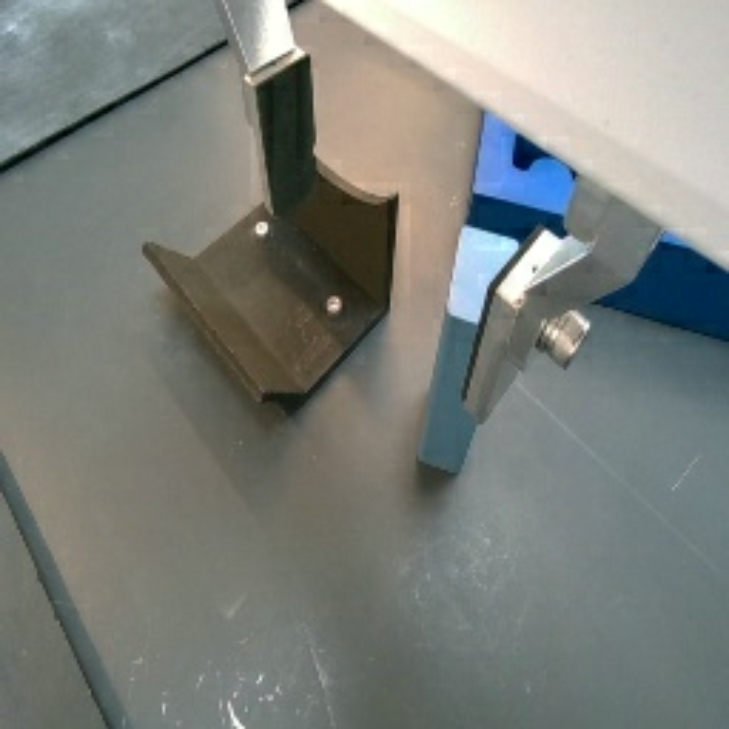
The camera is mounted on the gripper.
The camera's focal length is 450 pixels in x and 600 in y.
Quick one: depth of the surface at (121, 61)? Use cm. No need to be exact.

About 40 cm from the camera.

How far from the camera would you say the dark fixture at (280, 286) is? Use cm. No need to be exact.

That's 30 cm.

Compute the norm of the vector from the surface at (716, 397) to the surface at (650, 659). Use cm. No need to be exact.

They're about 14 cm apart.

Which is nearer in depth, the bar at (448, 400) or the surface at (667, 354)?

That's the bar at (448, 400).

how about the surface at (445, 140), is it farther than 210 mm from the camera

yes

